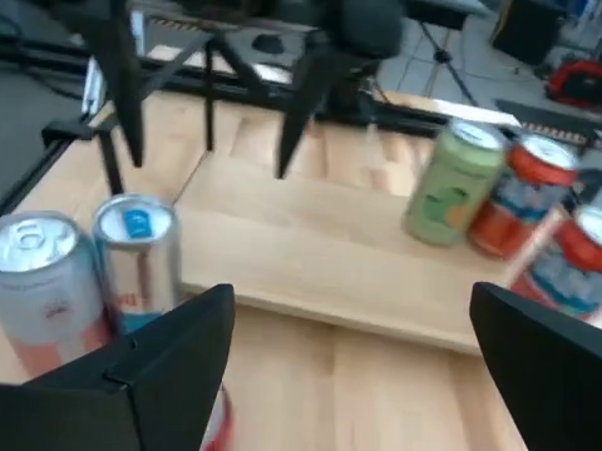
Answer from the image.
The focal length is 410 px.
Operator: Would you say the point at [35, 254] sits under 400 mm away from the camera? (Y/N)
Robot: Y
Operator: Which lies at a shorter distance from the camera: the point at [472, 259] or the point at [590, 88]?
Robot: the point at [472, 259]
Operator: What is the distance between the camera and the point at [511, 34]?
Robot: 3781 mm
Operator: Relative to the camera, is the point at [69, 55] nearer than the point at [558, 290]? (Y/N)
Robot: N
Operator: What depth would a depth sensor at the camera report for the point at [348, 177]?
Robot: 576 mm
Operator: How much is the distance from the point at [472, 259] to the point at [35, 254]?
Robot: 382 mm
